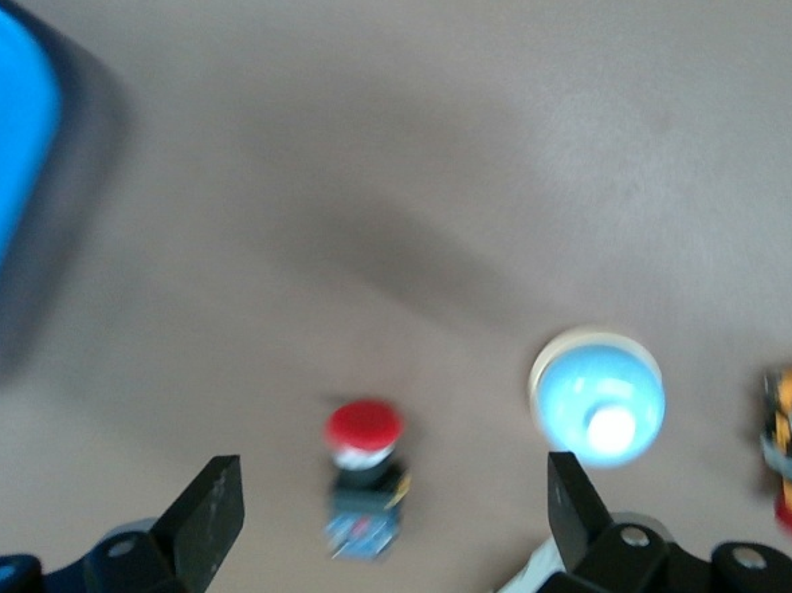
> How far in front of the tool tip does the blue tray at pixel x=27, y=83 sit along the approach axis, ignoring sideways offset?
77 mm forward.
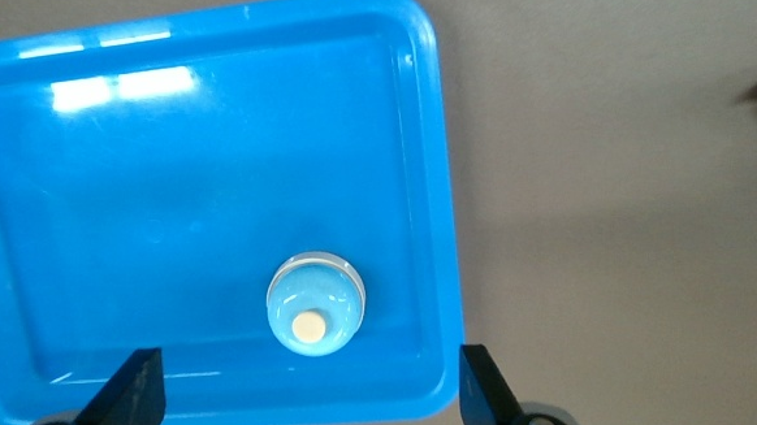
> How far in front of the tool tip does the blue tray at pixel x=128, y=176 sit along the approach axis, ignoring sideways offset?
173 mm forward.
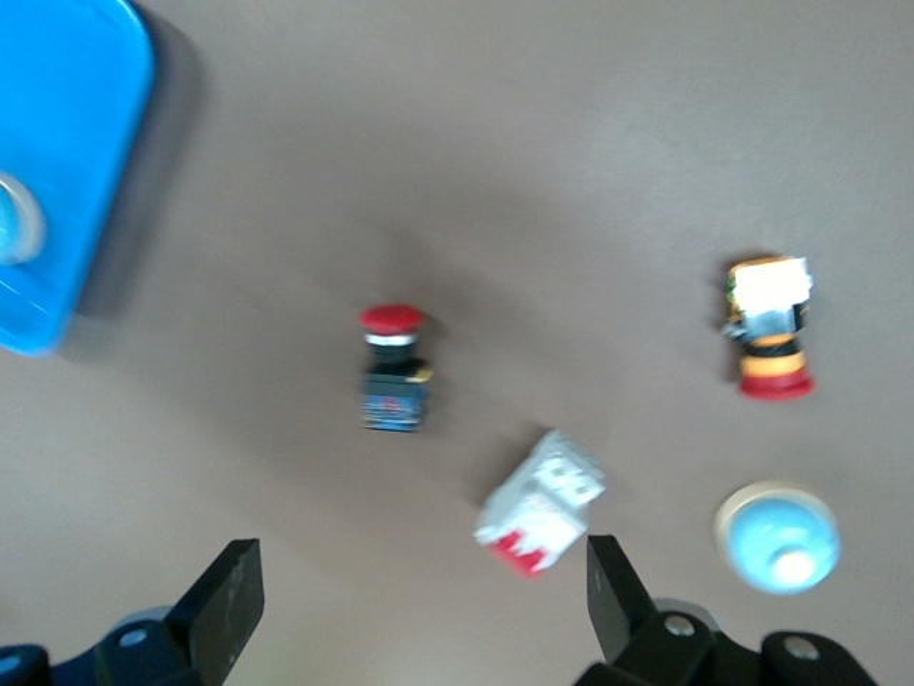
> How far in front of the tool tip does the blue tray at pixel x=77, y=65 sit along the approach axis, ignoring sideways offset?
226 mm forward.
